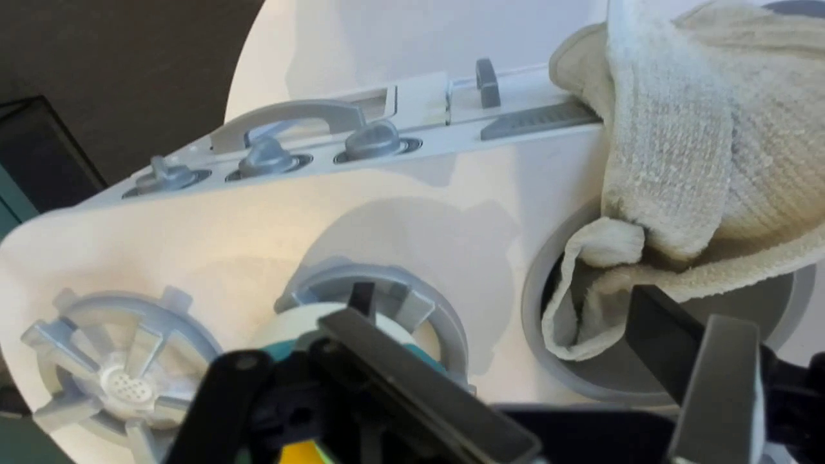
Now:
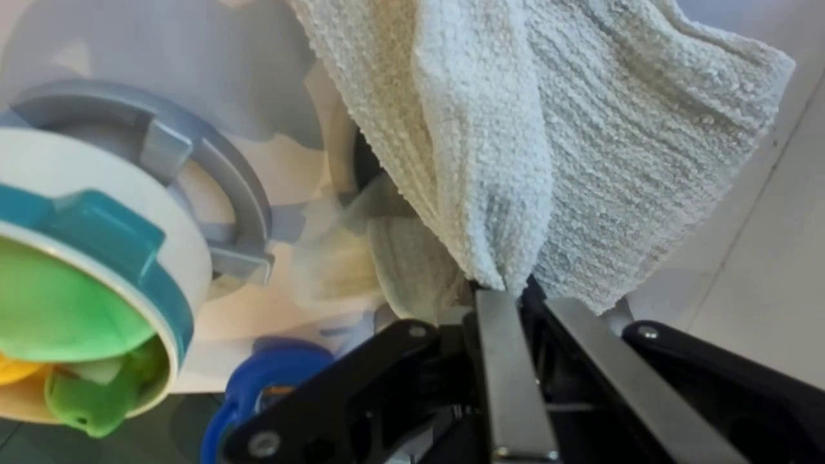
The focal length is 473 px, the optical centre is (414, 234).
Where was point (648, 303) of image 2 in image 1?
hidden
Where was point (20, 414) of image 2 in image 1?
out of view
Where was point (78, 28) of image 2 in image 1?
[360, 233]
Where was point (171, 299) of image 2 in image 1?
hidden
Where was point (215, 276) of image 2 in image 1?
hidden
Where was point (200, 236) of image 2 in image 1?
hidden
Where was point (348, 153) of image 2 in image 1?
[535, 303]
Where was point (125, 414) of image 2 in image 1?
out of view
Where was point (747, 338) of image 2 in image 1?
out of view
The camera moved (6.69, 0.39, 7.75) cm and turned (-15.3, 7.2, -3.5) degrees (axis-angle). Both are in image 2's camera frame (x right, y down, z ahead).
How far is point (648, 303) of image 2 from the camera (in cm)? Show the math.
Same point in image 1: hidden, so can't triangulate
Depth by eye: about 28.5 cm
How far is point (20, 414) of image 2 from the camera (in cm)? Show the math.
Same point in image 1: out of view, so can't triangulate
Depth by eye: about 21.3 cm
